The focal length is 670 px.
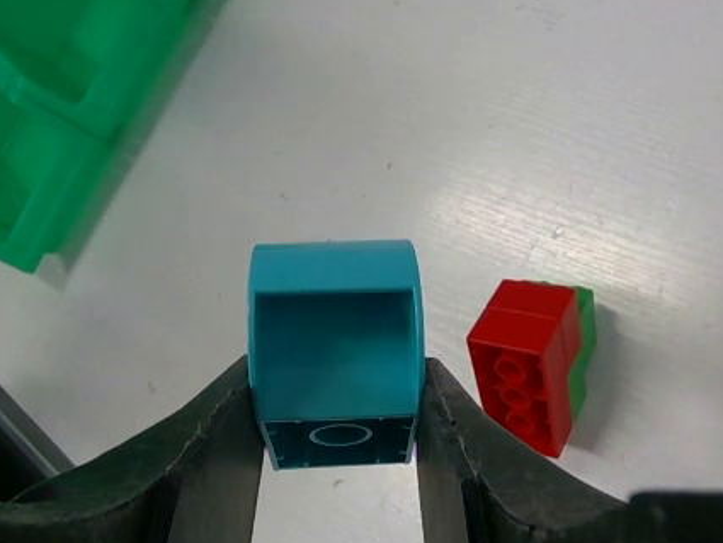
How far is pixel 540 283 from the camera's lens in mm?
304

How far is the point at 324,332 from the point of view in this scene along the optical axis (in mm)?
132

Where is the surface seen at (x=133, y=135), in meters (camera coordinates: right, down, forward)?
(-0.177, -0.106, 0.522)

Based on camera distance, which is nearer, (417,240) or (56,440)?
(417,240)

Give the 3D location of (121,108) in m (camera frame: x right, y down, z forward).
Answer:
(-0.179, -0.121, 0.500)

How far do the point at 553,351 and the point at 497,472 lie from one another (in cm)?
18.1

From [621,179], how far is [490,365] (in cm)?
11.7

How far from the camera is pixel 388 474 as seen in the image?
0.346m

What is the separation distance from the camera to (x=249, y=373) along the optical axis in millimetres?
127

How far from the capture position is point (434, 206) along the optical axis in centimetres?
36.5

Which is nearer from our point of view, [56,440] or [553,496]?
[553,496]

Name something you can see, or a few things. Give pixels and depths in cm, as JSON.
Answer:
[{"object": "teal brick", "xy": [335, 331], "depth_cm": 13.2}]

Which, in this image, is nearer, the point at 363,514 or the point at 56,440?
the point at 363,514

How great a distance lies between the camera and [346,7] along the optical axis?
1.410 feet

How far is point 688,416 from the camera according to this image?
27.7cm

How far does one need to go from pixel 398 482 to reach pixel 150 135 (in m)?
0.326

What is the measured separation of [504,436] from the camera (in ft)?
0.317

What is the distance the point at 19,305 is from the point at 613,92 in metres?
0.490
